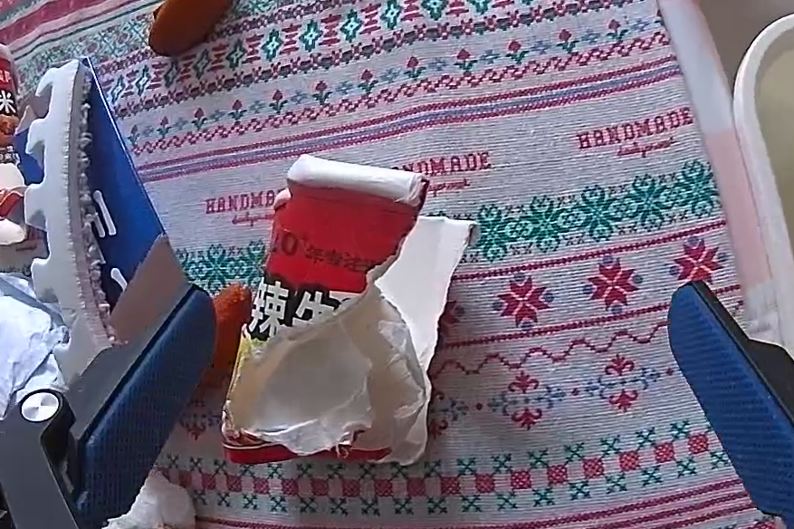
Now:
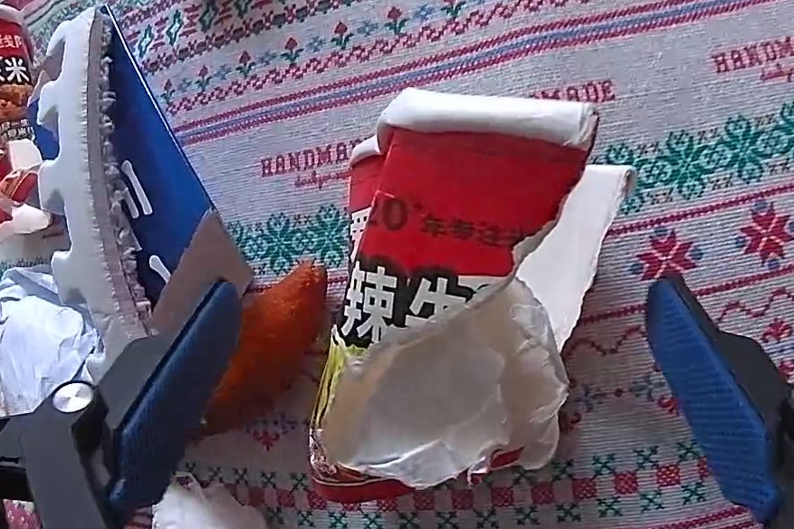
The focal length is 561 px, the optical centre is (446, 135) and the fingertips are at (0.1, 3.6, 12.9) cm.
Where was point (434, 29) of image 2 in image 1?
[351, 102]
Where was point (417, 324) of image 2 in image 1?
[301, 325]
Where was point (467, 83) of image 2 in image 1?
[373, 148]
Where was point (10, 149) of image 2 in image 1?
out of view
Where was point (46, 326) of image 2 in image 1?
[19, 321]
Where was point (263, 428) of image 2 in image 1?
[193, 420]
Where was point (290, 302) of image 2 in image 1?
[220, 314]
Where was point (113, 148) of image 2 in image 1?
[87, 179]
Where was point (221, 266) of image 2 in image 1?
[168, 282]
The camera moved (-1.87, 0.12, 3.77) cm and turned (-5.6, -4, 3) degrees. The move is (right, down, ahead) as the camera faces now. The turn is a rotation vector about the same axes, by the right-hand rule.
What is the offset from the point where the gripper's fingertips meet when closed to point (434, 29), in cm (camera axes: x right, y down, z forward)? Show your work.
In image 1: (351, 102)
Lens distortion: small
With the camera's turn undone = (351, 102) rotated by (5.6, 4, -3) degrees = (387, 51)
Parallax in x = 387 − 434 = -47 px
Pixels from centre = 387 − 446 = -59 px
Depth = (focal length × move right − pixels from centre × move ahead) ÷ parallax = (561 × (-1.87) − (-59) × 3.77) ÷ (-47) = (-1049.07 − (-222.43)) ÷ (-47) = -826.64 ÷ (-47) = 17.6 cm
Right of the camera = (x − centre x) × depth ÷ focal length = (434 − 446) × 17.6 ÷ 561 = -0.4 cm
Down from the camera = (y − centre y) × depth ÷ focal length = (29 − 135) × 17.6 ÷ 561 = -3.3 cm
Offset = (right, down, depth) − fingertips = (-0.4, -3.3, 17.6) − (0.1, 3.6, 12.9) = (-0.5, -6.9, 4.7) cm
If I closed now, would that point be between the fingertips? no
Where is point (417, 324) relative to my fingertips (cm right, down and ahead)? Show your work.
In image 1: (301, 325)
Lens distortion: too large to triangulate
Depth by eye ≈ 9.3 cm
Right of the camera ≈ -0.5 cm
Down from the camera ≈ 3.3 cm
Offset = (right, down, depth) − fingertips = (-0.5, 3.3, 9.3) − (0.1, 3.6, 12.9) = (-0.6, -0.3, -3.6) cm
If I closed now, would that point be between the fingertips? maybe
